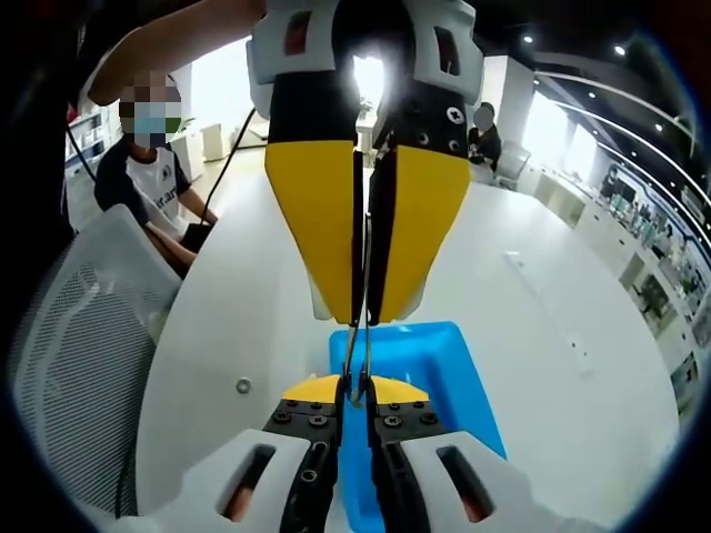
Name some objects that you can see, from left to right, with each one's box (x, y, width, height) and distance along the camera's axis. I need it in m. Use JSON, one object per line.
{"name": "white cabinet", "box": [170, 128, 34, 54], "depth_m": 2.016}
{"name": "white cabinet", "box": [201, 123, 30, 38], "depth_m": 2.893}
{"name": "silver metal nut", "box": [236, 378, 16, 16], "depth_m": 0.189}
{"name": "blue plastic tray", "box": [330, 322, 177, 211], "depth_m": 0.224}
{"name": "gray mesh chair", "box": [494, 140, 37, 51], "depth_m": 1.754}
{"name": "white cabinet", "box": [517, 161, 24, 36], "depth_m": 2.183}

